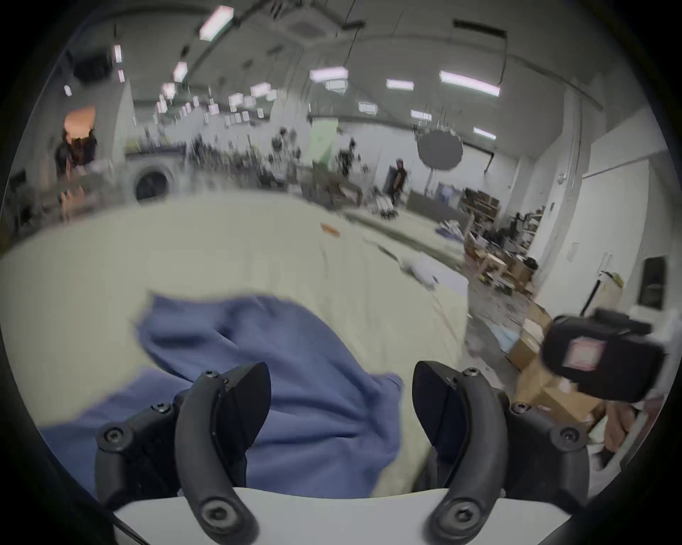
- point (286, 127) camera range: 574.5 cm
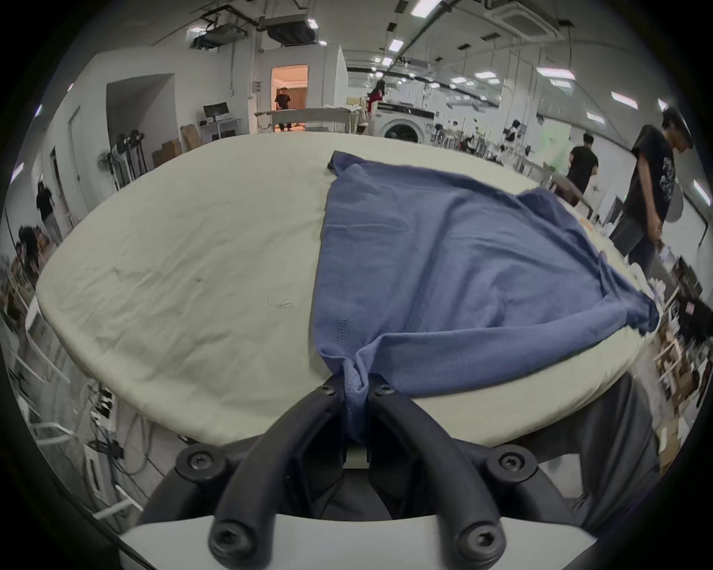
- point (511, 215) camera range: 30.3 cm
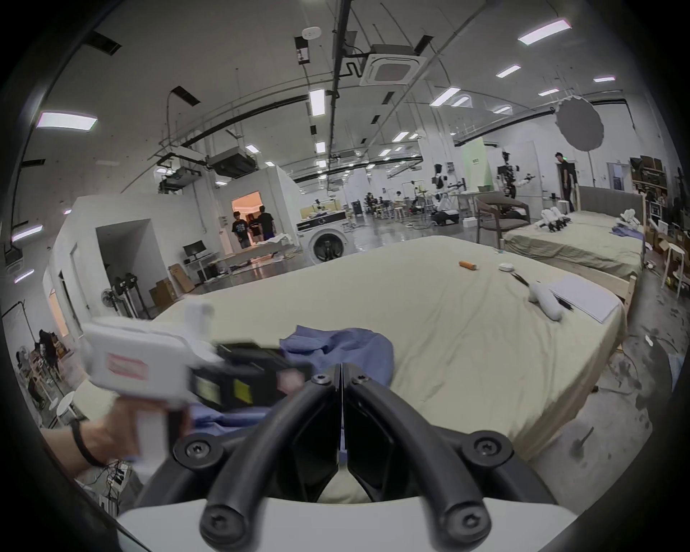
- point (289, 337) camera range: 49.1 cm
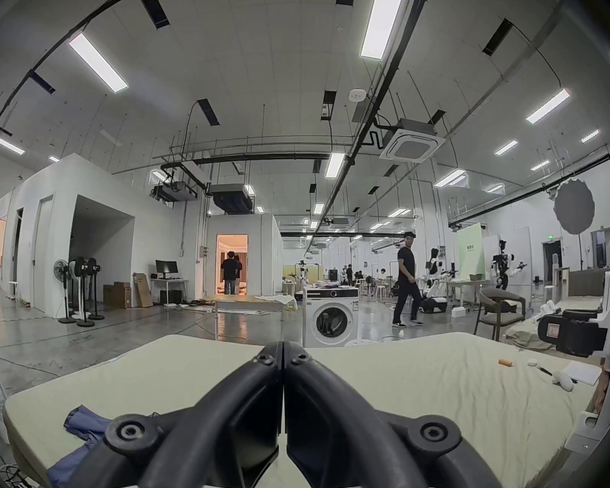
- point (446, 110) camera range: 463.4 cm
